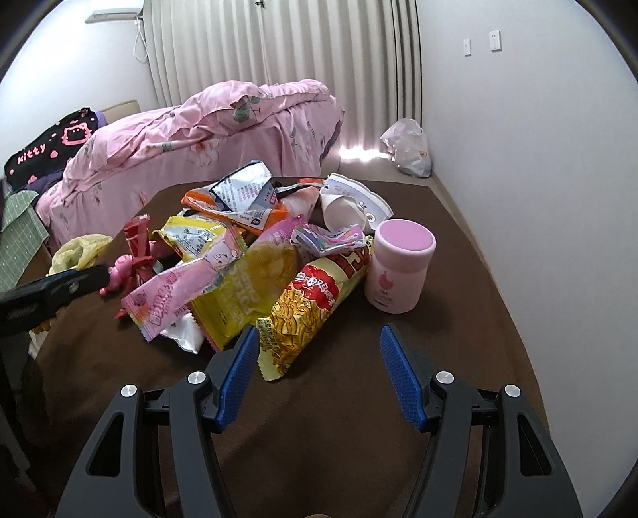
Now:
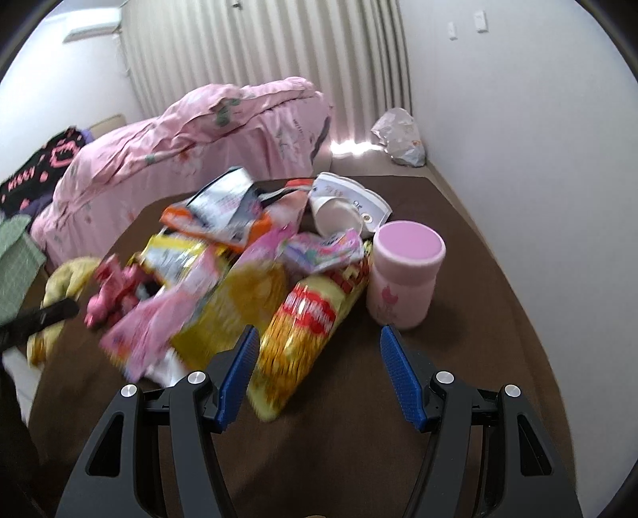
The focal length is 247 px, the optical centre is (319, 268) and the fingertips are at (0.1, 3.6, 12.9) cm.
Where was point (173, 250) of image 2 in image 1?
[195, 228]
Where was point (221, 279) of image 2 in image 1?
[239, 255]
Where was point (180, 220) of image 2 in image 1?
[202, 203]
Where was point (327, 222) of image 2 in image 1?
[334, 217]
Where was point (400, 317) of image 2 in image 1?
[395, 301]
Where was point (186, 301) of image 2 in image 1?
[206, 271]
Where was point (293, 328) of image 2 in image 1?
[301, 300]
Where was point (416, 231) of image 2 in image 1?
[412, 228]
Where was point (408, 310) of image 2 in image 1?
[401, 296]
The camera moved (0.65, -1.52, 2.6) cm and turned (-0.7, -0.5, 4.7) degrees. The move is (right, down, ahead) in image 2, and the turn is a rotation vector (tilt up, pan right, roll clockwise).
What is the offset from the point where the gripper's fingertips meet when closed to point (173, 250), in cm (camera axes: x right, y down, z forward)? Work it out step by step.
Same point in image 1: (195, 228)
Lens distortion: too large to triangulate
Estimated depth: about 18.8 cm
Right of the camera: about -12.8 cm
Down from the camera: about -1.5 cm
Offset = (right, down, depth) - fingertips = (-12.8, -1.5, 18.8) - (0.1, 3.6, 12.9) = (-12.9, -5.1, 5.9) cm
Between the fingers? no
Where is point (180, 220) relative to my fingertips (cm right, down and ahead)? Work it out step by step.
Same point in image 1: (202, 203)
Lens distortion: too large to triangulate
Estimated depth: about 21.4 cm
Right of the camera: about -13.9 cm
Down from the camera: about -4.7 cm
Offset = (right, down, depth) - fingertips = (-13.9, -4.7, 21.4) - (0.1, 3.6, 12.9) = (-14.0, -8.3, 8.5) cm
Between the fingers? no
